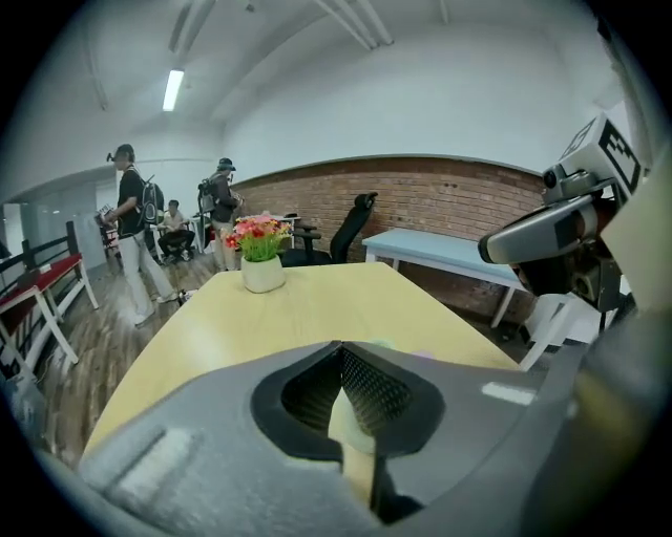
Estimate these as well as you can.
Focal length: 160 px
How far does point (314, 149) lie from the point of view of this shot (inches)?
It's roughly 63.9 in from the lens.
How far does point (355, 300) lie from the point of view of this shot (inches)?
It's roughly 13.8 in from the lens.
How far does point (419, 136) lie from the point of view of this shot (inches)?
It's roughly 40.8 in from the lens.
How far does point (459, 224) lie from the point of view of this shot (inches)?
It's roughly 45.8 in from the lens.
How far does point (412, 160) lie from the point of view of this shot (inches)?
It's roughly 48.1 in from the lens.
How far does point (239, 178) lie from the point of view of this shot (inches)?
It's roughly 105.5 in from the lens.
